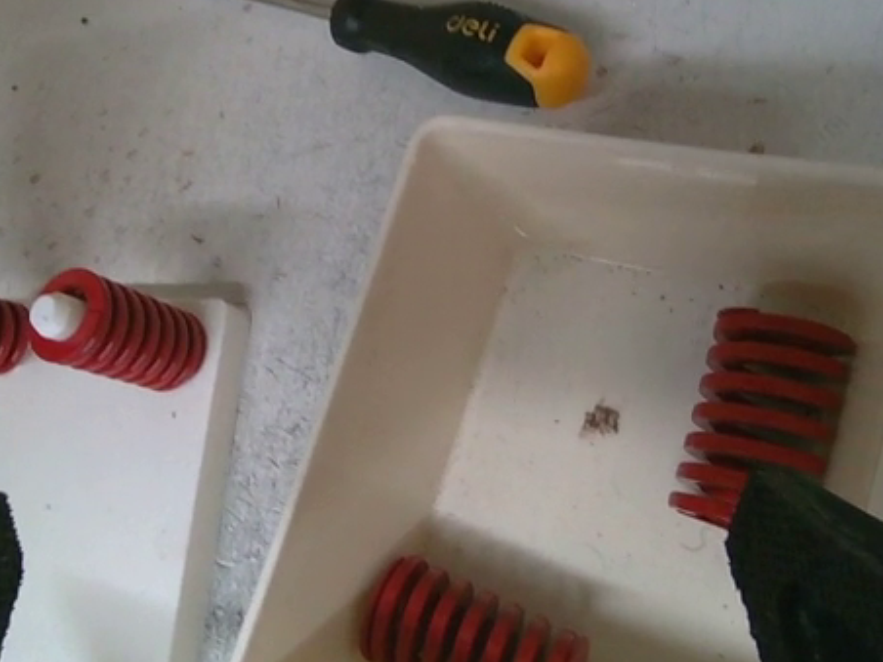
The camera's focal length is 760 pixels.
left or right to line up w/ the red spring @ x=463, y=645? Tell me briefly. The red spring @ x=463, y=645 lies to the gripper's right.
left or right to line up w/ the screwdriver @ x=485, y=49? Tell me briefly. The screwdriver @ x=485, y=49 lies to the gripper's right.
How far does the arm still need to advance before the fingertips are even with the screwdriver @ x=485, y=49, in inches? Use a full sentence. Along the tool axis, the screwdriver @ x=485, y=49 sits beyond the tool tip by 6.6 in.
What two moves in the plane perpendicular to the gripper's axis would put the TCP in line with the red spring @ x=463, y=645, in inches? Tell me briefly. Shift 1.0 in to the right and 3.7 in down.
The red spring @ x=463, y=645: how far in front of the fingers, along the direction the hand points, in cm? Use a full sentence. The forward offset of the red spring @ x=463, y=645 from the gripper's fingertips along the tool axis is 5.2 cm.
